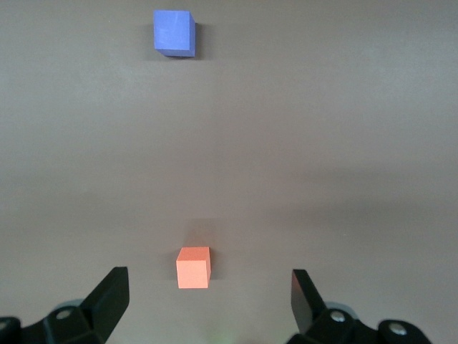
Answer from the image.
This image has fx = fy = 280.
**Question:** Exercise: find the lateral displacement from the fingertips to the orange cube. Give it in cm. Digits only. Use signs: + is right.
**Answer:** -5.8

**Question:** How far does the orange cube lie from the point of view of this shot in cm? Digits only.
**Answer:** 54.9

